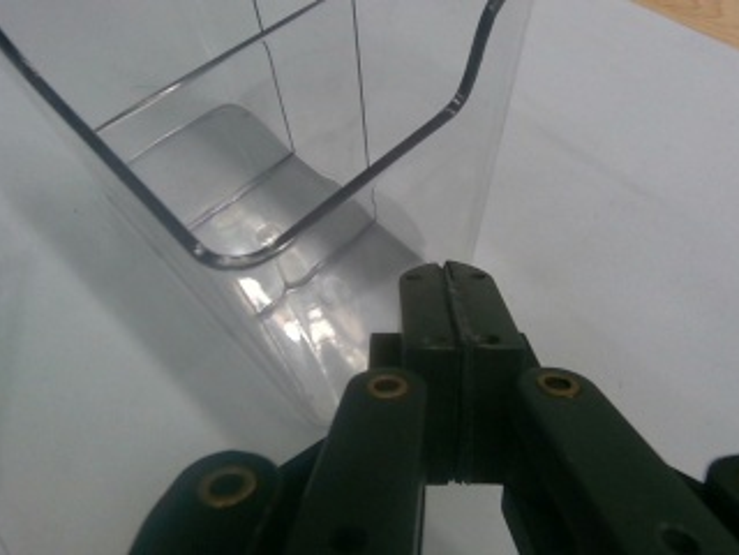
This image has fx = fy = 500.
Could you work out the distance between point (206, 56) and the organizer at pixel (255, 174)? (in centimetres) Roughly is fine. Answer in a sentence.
distance from point (206, 56) to the organizer at pixel (255, 174) is roughly 8 cm
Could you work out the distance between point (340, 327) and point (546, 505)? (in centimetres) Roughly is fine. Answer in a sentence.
distance from point (340, 327) to point (546, 505) is roughly 9 cm
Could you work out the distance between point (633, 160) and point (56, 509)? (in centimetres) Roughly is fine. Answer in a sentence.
distance from point (633, 160) to point (56, 509) is roughly 21 cm
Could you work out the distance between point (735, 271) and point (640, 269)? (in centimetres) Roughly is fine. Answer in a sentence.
distance from point (735, 271) to point (640, 269) is roughly 3 cm
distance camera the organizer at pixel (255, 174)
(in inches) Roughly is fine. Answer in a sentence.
The camera sees the organizer at pixel (255, 174) at a depth of 7 in.
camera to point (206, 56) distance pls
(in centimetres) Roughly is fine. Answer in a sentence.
The range from the camera to point (206, 56) is 22 cm.
